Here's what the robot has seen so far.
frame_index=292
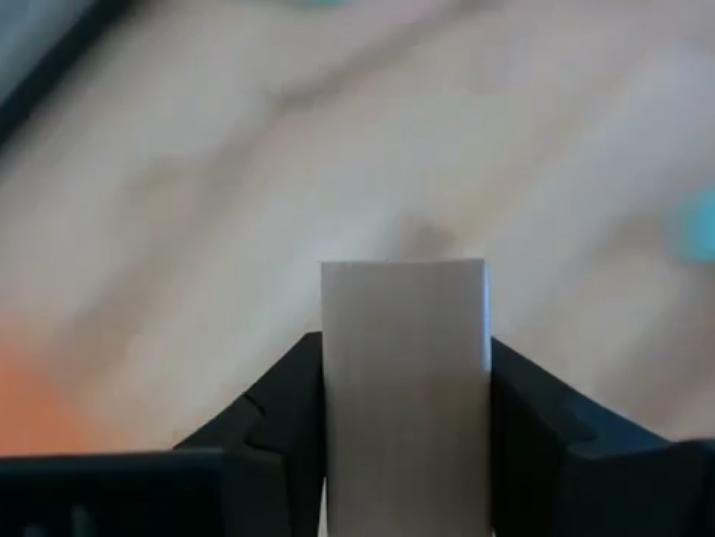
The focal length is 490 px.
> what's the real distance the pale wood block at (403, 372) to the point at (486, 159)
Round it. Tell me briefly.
Best guess: 20 centimetres.
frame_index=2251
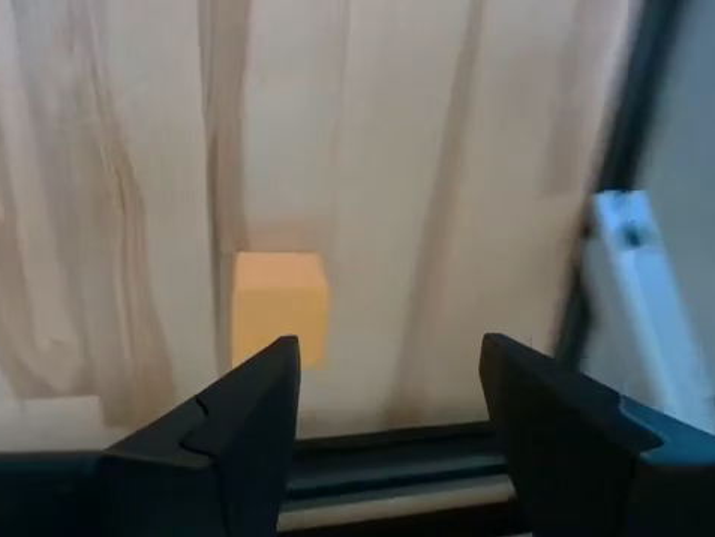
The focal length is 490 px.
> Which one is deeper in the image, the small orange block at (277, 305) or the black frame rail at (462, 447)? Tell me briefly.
The farther one is the black frame rail.
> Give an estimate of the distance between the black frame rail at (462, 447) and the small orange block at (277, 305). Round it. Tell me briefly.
Somewhere around 12 centimetres.
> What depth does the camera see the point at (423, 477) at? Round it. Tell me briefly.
Close to 21 centimetres.
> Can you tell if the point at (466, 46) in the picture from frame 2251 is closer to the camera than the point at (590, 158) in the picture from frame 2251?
yes
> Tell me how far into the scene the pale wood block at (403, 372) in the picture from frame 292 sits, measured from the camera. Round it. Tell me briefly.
8 centimetres, roughly.
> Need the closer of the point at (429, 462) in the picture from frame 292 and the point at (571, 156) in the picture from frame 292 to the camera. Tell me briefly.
It's the point at (429, 462) in the picture from frame 292.
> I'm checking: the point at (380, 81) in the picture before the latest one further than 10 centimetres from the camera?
yes
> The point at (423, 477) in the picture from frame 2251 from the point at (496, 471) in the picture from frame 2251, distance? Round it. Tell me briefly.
Best guess: 3 centimetres.
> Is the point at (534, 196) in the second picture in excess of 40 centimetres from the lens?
no
